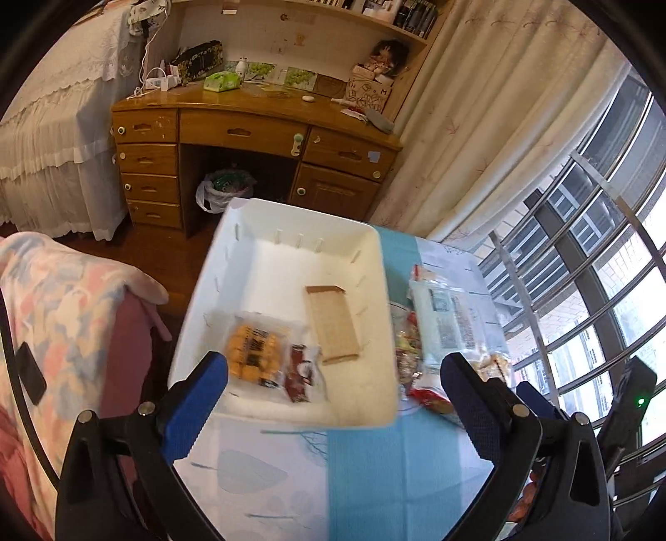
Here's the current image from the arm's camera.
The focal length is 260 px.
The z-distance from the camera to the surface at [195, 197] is 1095 mm.
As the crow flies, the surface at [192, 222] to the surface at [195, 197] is 126 mm.
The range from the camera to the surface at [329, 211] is 1066 mm.
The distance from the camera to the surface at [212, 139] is 759 mm.
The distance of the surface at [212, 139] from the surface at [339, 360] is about 871 mm.
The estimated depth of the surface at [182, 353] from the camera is 222 mm.
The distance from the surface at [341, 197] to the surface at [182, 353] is 913 mm.
